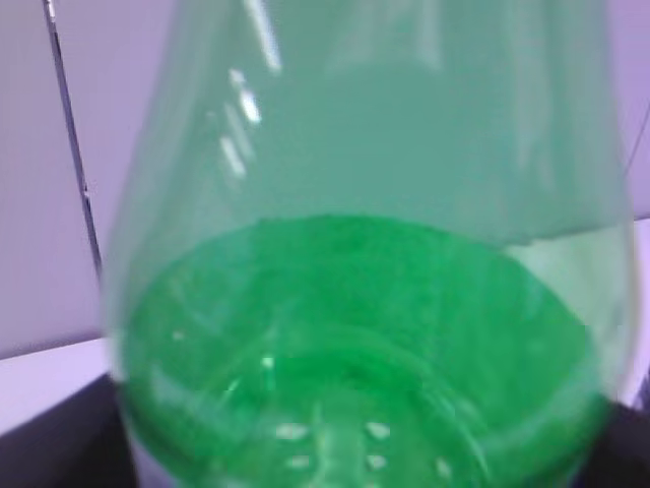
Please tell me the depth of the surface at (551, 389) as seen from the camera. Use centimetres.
9.2cm
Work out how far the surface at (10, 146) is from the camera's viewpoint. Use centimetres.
22.5cm
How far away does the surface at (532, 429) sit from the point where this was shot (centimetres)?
9.6cm
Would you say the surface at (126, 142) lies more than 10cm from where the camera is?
yes
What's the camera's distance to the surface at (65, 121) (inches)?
9.1in
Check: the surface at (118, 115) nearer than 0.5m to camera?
yes
